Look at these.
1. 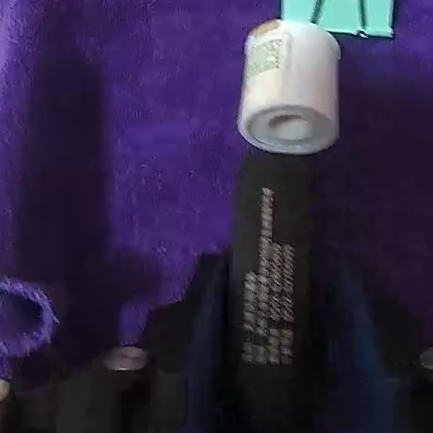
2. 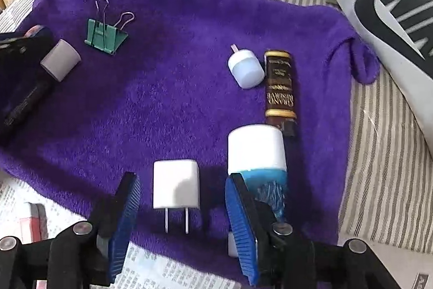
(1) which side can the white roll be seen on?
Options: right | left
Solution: left
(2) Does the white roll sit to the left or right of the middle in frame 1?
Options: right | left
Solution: right
